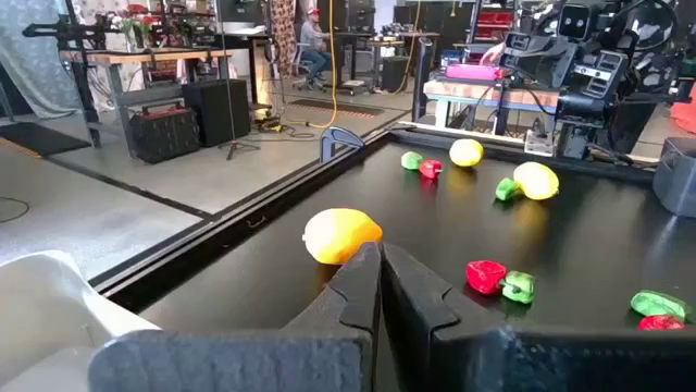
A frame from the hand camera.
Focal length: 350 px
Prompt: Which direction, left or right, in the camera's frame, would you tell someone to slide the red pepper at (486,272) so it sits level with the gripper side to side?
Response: left

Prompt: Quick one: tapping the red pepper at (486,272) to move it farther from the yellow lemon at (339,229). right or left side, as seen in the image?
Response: left

